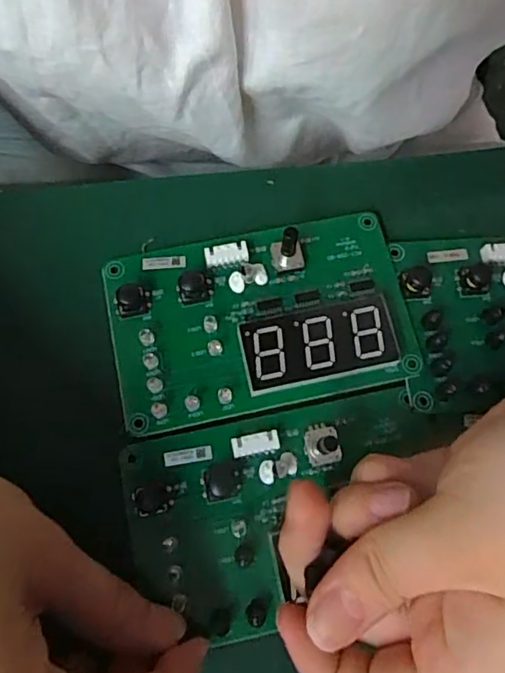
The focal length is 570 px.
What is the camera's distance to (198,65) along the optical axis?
221 mm

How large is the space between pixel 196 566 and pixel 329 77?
0.642ft

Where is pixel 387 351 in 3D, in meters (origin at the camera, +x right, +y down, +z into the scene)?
(0.053, 0.006, 0.224)

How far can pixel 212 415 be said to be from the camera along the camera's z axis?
0.736ft

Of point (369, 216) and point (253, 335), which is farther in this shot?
point (369, 216)

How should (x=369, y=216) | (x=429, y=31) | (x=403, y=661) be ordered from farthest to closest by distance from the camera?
(x=369, y=216) → (x=429, y=31) → (x=403, y=661)

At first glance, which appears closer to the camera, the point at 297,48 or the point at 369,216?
the point at 297,48

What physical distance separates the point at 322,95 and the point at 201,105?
0.169ft

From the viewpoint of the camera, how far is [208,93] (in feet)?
0.769

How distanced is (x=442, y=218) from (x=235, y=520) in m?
0.161

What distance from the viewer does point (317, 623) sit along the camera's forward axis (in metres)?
0.160

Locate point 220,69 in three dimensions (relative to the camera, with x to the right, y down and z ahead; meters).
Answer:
(-0.013, -0.106, 0.226)

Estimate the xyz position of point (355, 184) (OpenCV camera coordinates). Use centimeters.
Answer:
(4.8, -7.1, 26.5)

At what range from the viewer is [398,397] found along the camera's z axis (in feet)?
0.756

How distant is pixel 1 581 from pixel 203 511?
0.080m

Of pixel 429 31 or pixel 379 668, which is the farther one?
pixel 429 31

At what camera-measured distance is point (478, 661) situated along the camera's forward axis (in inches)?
5.53

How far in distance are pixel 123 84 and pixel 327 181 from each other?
0.323 ft

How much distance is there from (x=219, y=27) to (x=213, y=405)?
0.141 m

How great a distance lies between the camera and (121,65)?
21.4 cm

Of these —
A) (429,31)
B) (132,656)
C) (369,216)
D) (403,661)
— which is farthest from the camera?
(369,216)

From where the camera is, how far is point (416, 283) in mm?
234

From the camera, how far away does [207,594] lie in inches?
8.39
